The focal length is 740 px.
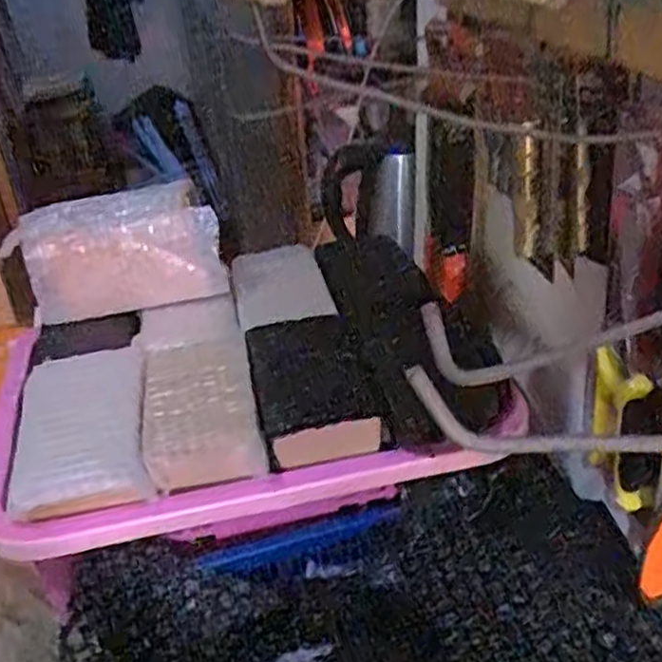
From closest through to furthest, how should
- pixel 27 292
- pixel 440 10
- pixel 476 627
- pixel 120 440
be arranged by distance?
pixel 476 627, pixel 120 440, pixel 440 10, pixel 27 292

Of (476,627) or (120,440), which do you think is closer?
(476,627)

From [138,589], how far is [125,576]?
1.2 cm

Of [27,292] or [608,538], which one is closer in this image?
[608,538]

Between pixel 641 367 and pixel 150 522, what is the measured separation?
328mm

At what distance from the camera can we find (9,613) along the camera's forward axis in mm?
803

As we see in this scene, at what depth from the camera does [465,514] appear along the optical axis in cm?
53.0

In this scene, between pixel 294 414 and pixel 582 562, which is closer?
pixel 582 562

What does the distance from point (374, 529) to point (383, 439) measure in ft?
0.23

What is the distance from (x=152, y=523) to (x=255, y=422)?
3.83 inches

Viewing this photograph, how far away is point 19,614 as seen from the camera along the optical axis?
2.634ft

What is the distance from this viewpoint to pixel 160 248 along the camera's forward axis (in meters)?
0.63

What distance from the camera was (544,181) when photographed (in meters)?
0.48

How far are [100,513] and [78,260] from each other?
9.23 inches

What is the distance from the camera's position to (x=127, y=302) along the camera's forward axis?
2.202 feet

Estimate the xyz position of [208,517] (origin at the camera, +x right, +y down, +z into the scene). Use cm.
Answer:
(-8.4, 12.8, 50.7)

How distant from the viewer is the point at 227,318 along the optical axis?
25.40 inches

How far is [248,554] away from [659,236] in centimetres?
34.8

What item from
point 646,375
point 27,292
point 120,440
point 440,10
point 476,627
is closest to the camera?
point 646,375

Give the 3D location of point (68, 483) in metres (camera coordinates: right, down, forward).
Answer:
(-0.172, 0.100, 0.484)

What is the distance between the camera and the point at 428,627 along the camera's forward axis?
468mm

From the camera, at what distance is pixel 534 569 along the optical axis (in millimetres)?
469

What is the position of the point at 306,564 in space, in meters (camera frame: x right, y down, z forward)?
(-0.018, 0.171, 0.539)
